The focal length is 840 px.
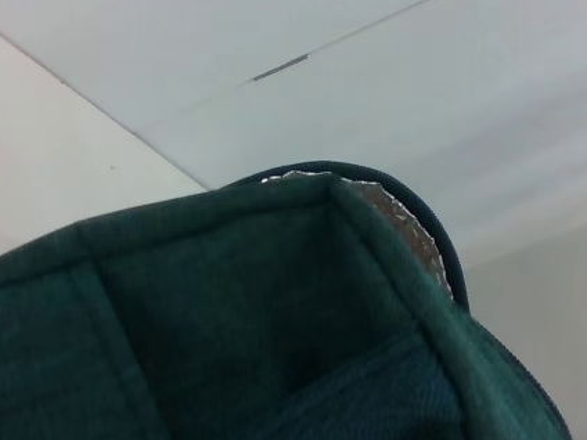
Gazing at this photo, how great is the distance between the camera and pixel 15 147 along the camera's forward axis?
438mm

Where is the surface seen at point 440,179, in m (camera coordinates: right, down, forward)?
(0.170, -0.047, 0.986)

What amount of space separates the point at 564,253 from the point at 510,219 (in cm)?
36.5

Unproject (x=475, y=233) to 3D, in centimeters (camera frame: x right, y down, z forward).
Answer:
(28.2, 2.1, 132.1)

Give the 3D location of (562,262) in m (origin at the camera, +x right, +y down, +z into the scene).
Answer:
(0.511, 0.081, 1.624)

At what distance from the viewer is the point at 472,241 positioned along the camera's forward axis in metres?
1.382

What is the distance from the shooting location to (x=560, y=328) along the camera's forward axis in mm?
1612

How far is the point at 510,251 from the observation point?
62.67 inches

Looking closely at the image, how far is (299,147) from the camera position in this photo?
75.5 cm

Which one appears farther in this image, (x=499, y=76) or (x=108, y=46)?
(x=499, y=76)

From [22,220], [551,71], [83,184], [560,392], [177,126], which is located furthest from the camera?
[560,392]

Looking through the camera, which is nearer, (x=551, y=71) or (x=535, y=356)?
(x=551, y=71)

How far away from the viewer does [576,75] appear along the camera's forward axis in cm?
80.8

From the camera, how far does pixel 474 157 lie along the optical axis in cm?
94.7

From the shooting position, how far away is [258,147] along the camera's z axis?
0.726m

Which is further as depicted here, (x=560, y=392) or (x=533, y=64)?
(x=560, y=392)

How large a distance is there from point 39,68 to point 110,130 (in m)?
0.090

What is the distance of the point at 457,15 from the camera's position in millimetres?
620

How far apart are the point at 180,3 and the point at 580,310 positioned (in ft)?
4.282

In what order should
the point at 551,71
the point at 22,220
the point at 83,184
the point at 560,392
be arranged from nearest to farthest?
the point at 22,220 → the point at 83,184 → the point at 551,71 → the point at 560,392

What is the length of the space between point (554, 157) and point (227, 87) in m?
0.576

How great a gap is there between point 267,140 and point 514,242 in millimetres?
915

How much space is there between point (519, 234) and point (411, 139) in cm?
69.2
